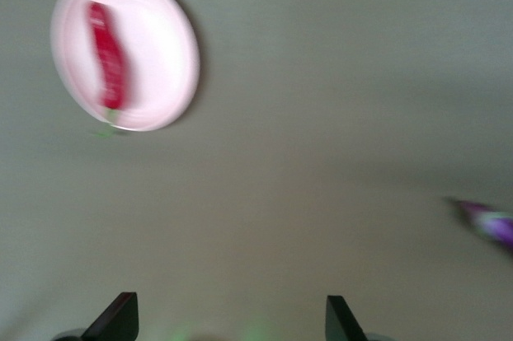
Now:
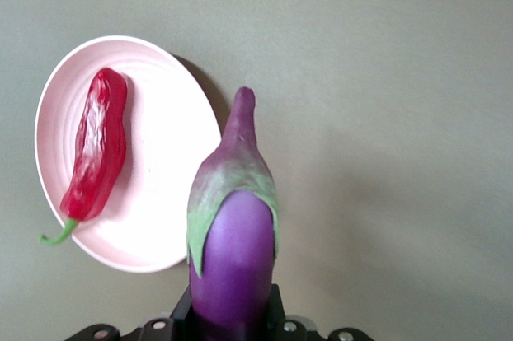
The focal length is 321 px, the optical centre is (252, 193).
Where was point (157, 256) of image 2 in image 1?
[173, 111]
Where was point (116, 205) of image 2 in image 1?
[134, 96]
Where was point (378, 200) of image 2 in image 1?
[279, 13]
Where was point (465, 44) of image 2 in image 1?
out of view
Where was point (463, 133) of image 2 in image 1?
out of view
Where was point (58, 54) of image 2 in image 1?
[51, 14]
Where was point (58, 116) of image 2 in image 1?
[72, 53]
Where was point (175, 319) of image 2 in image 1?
on the gripper
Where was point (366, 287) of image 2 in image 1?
[294, 68]
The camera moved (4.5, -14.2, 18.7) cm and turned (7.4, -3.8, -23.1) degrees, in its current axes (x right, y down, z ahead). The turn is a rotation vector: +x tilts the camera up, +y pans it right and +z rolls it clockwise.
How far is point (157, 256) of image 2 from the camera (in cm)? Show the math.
In image 1: (173, 111)
Lens distortion: small
Without the rotation = (173, 111) rotated by (-7.4, 3.8, 23.1) degrees = (225, 134)
Disparity in y = 134 − 256 = -122 px
Pixels from centre = 134 − 193 = -59 px
Depth = (focal length × move down − pixels from centre × move ahead) ÷ disparity = (321 × (-14.2) − (-59) × 18.7) ÷ (-122) = (-4558.2 − (-1103.3)) ÷ (-122) = -3454.9 ÷ (-122) = 28.3 cm
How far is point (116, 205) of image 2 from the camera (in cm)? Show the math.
In image 1: (134, 96)
Lens distortion: small
Without the rotation = (134, 96) rotated by (-7.4, 3.8, 23.1) degrees = (198, 108)
Disparity in y = 108 − 205 = -97 px
Pixels from centre = 108 − 193 = -85 px
Depth = (focal length × move down − pixels from centre × move ahead) ÷ disparity = (321 × (-14.2) − (-85) × 18.7) ÷ (-97) = (-4558.2 − (-1589.5)) ÷ (-97) = -2968.7 ÷ (-97) = 30.6 cm
